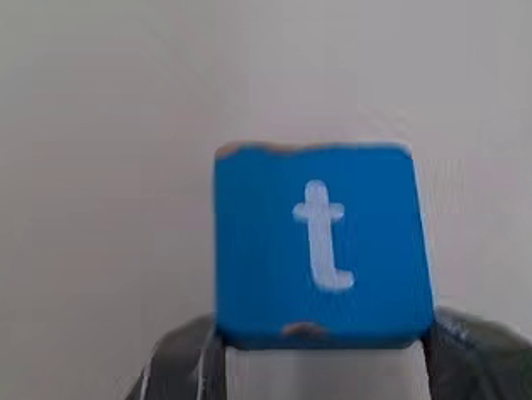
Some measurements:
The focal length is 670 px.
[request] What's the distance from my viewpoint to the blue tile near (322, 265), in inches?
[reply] approx. 3.8in
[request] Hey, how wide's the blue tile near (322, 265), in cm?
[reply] approx. 3.0cm
